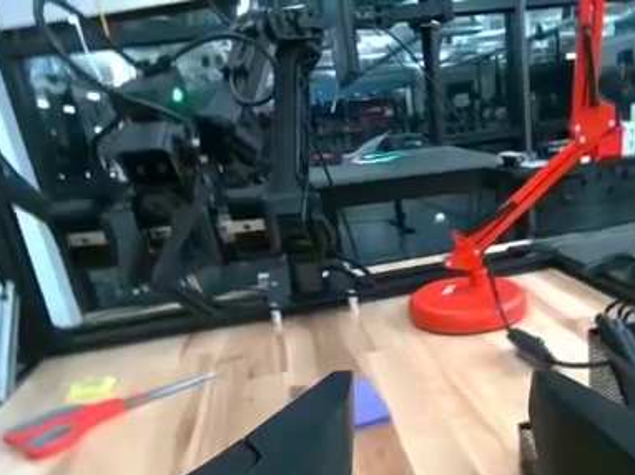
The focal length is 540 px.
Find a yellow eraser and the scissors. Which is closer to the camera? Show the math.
Yellow eraser: at (95, 389), depth ≈ 58.8 cm
Scissors: at (47, 434), depth ≈ 49.1 cm
Depths: 49.1 < 58.8
Answer: scissors
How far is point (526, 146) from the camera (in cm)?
365.1
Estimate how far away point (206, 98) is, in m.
0.51
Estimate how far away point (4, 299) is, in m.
0.65
